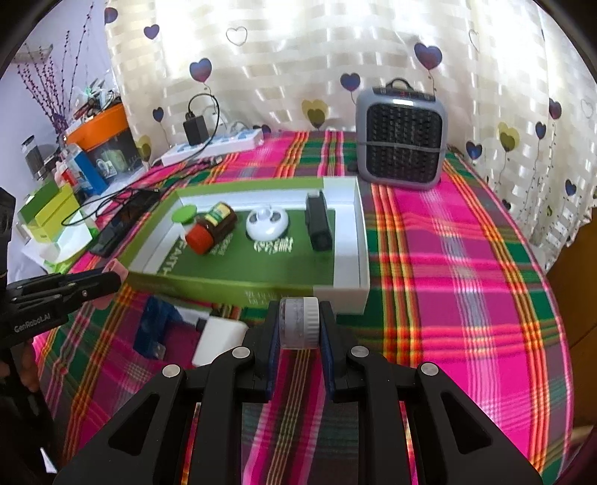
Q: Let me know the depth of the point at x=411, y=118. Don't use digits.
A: Two hundred six millimetres
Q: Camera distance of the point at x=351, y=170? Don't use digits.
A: Three hundred twenty-four millimetres
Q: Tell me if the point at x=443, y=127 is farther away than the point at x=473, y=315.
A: Yes
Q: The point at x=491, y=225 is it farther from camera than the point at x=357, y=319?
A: Yes
